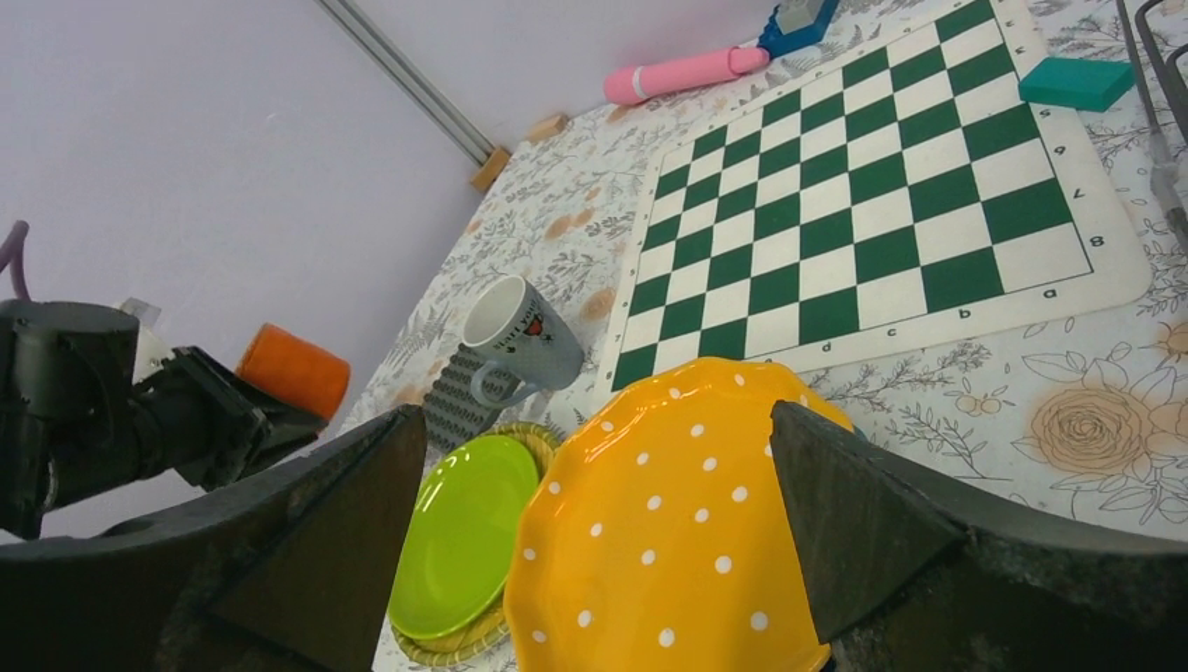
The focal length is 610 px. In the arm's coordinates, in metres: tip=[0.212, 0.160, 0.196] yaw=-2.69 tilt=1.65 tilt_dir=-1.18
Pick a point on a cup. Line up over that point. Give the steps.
Cup: pixel (517, 332)
Where the gripper would land: (878, 641)
Offset right in the picture ≈ -0.165 m
Offset up in the picture ≈ 0.232 m
Picture right, in the arm's axes = (cos(yaw), sin(yaw)) = (cos(-2.69), sin(-2.69)) = (-0.900, -0.436)
Picture up, in the arm's axes = (-sin(yaw), cos(yaw)) = (0.436, -0.900)
Move = offset right × picture right + offset up × picture up = -0.165 × (-0.900, -0.436) + 0.232 × (0.436, -0.900) = (0.250, -0.137) m
Target = tip + move = (0.212, 0.160) + (0.250, -0.137) = (0.462, 0.023) m
Length of the move = √(0.250² + (-0.137)²) = 0.285 m
Lined up to begin with (within 0.02 m)? 0.285 ≥ 0.02, so no
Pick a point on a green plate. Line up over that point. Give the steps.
Green plate: pixel (481, 486)
Where the gripper would land: (878, 641)
Offset right in the picture ≈ -0.246 m
Offset up in the picture ≈ 0.160 m
Picture right, in the arm's axes = (cos(yaw), sin(yaw)) = (cos(-2.69), sin(-2.69)) = (-0.900, -0.436)
Picture up, in the arm's axes = (-sin(yaw), cos(yaw)) = (0.436, -0.900)
Move = offset right × picture right + offset up × picture up = -0.246 × (-0.900, -0.436) + 0.160 × (0.436, -0.900) = (0.291, -0.037) m
Target = tip + move = (0.212, 0.160) + (0.291, -0.037) = (0.503, 0.123) m
Length of the move = √(0.291² + (-0.037)²) = 0.293 m
Lined up to begin with (within 0.02 m)? 0.293 ≥ 0.02, so no
